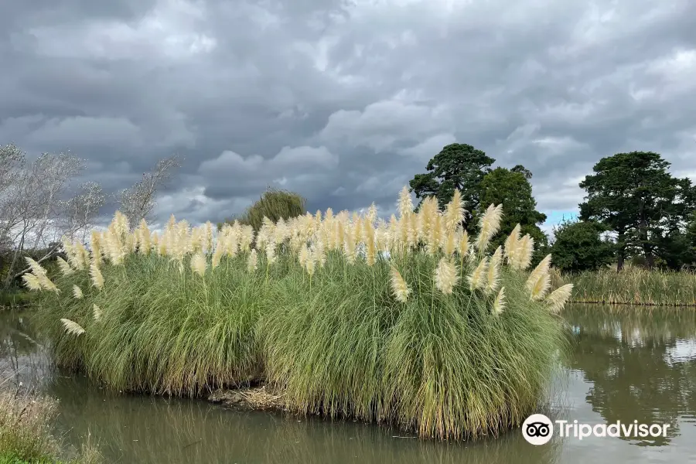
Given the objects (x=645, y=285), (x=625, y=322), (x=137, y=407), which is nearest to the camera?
(x=137, y=407)

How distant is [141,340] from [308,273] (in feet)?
8.32

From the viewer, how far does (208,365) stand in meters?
6.40

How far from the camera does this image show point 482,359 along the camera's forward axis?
474 cm

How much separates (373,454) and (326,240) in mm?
2925

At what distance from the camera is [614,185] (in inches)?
1401

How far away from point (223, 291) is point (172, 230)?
1.81 m

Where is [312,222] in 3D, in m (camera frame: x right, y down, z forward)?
(-0.60, -0.16, 8.11)

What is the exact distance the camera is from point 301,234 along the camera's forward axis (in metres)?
8.27

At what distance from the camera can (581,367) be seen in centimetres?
845

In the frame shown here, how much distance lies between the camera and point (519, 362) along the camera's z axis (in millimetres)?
4875

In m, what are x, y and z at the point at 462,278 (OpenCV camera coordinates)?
(1.24, 0.50, 5.29)

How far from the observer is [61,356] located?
8.66m

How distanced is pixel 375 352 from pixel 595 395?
368 cm

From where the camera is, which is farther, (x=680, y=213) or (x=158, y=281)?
(x=680, y=213)

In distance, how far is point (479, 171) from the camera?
114ft

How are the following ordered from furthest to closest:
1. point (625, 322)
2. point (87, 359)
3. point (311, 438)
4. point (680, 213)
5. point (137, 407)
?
point (680, 213) → point (625, 322) → point (87, 359) → point (137, 407) → point (311, 438)

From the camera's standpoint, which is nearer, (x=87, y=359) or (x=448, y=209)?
(x=448, y=209)

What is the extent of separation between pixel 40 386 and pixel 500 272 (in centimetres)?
713

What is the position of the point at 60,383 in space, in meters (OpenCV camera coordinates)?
(-4.64, 2.44, 7.89)

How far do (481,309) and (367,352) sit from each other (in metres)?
1.23

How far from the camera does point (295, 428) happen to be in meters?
5.42

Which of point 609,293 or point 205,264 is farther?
point 609,293
